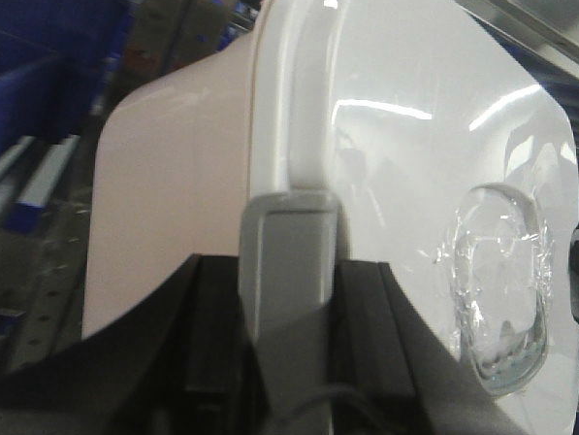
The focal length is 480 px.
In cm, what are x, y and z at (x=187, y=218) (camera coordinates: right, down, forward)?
(-3.3, 0.0, 15.5)

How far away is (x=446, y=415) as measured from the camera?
64mm

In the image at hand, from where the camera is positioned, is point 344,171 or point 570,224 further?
point 570,224

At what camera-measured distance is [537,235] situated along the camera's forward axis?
0.823 ft

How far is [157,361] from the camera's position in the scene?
0.239 ft

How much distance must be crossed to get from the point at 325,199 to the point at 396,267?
6.1 centimetres

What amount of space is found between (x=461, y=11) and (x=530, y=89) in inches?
3.13

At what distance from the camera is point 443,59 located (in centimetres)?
18.2

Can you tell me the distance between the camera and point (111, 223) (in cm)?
20.0

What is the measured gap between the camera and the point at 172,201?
0.16m

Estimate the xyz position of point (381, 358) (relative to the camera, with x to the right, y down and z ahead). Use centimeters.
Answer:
(1.5, 2.3, 8.0)

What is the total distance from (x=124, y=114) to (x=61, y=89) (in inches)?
29.11

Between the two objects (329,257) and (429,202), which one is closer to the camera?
(329,257)

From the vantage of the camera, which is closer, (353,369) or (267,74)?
(353,369)

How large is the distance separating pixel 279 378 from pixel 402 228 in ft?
0.28

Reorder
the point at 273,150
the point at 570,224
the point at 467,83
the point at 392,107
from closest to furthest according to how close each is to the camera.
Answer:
the point at 273,150 → the point at 392,107 → the point at 467,83 → the point at 570,224

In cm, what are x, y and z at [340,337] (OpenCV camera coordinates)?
(1.0, 2.2, 9.2)

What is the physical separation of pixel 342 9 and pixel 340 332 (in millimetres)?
92

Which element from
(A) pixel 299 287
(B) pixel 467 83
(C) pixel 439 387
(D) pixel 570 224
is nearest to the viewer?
(C) pixel 439 387

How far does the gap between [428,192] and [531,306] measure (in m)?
0.11

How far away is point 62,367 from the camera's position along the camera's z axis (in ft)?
0.22

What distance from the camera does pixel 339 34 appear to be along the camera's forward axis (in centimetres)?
13.4

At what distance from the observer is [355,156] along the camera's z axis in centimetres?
14.3
